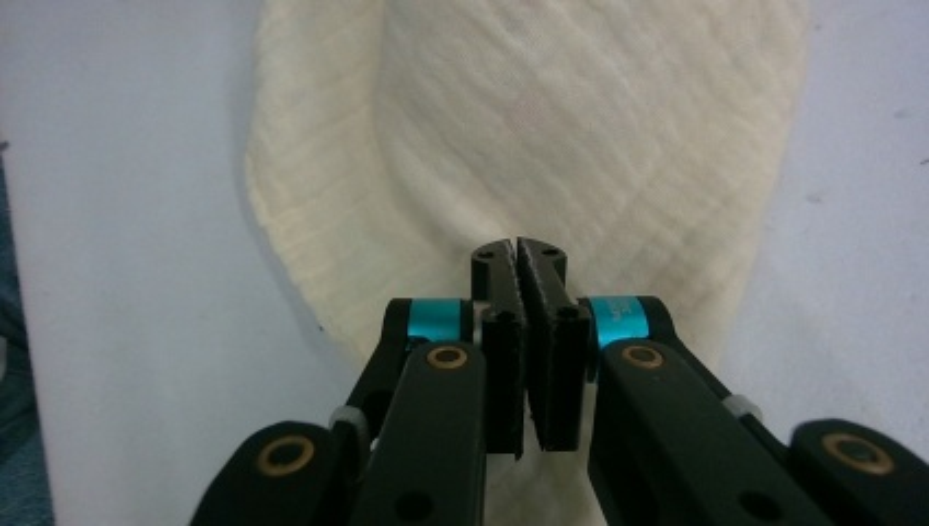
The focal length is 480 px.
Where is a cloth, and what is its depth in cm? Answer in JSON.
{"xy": [572, 126], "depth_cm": 12.1}
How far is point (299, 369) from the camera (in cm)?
11.0
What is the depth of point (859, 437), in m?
0.05
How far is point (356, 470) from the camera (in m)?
0.06
